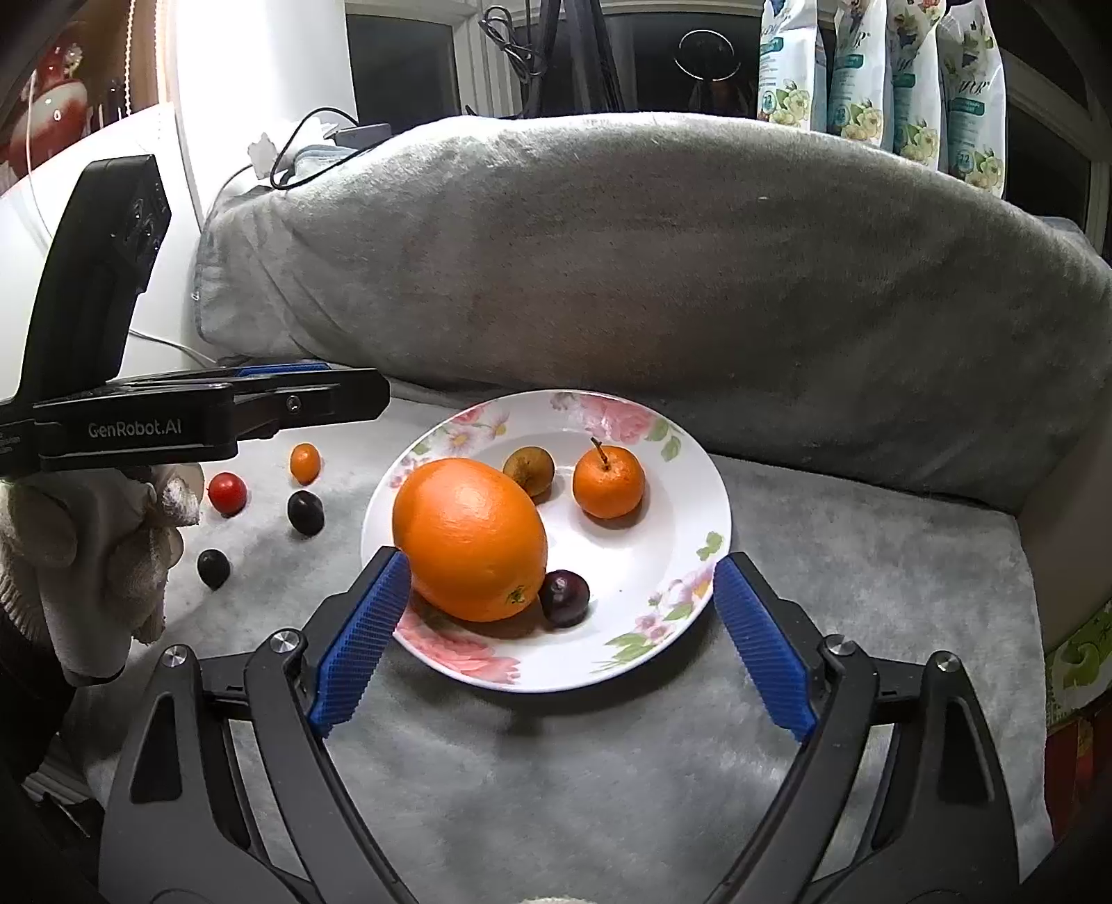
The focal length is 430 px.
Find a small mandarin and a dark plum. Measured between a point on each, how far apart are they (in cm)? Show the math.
Small mandarin: pixel (609, 482), depth ≈ 20.8 cm
Dark plum: pixel (565, 596), depth ≈ 17.4 cm
Difference across the image ≈ 5.1 cm
Depth difference = 20.8 − 17.4 = 3.4 cm
Straight-line distance = √(difference across the image² + depth difference²) = √(5.1² + 3.4²) = 6.1 cm
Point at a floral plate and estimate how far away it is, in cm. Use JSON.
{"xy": [689, 557], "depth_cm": 18.0}
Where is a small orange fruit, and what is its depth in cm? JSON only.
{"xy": [304, 463], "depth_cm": 26.5}
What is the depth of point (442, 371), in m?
0.31
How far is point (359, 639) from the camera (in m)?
0.08
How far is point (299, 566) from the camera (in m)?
0.22
